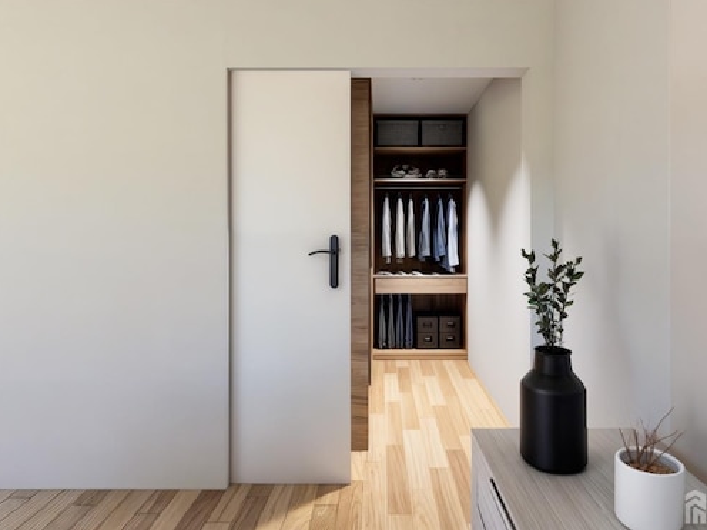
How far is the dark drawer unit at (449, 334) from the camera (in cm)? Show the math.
Opposite edges: (449, 315), (449, 349)
Physical span ~ 32.4 cm
Span in the image = 349 - 315 = 34 px
Focal length ~ 470 px
Depth = focal length * physical span / span in the image = 470 * 32.4 / 34 = 447.9 cm
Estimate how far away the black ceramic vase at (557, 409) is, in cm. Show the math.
Opposite edges: (553, 346), (553, 474)
Physical span ~ 33.1 cm
Span in the image = 474 - 346 = 128 px
Depth = focal length * physical span / span in the image = 470 * 33.1 / 128 = 121.5 cm
